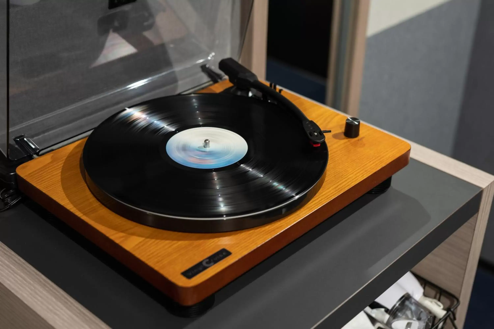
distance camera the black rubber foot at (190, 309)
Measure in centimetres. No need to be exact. 96 centimetres
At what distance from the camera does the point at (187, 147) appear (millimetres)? 1090 millimetres
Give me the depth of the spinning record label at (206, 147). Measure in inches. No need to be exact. 43 inches
